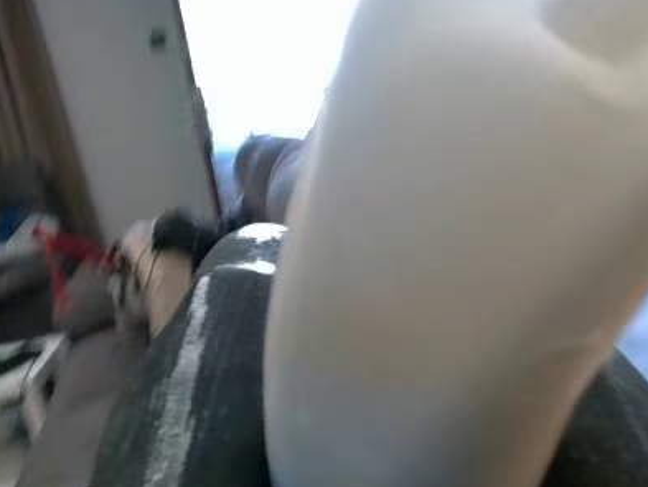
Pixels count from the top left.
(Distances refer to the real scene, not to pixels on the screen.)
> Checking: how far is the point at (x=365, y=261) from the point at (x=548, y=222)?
1.7 centimeters
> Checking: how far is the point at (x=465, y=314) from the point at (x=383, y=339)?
0.9 centimeters
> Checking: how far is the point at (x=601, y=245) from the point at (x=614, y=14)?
2.0 centimeters
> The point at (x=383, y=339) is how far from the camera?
6.7 centimeters
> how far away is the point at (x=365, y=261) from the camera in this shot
6.4 centimeters
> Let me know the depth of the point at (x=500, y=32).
5.5 centimeters
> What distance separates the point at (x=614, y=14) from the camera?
5.6 centimeters
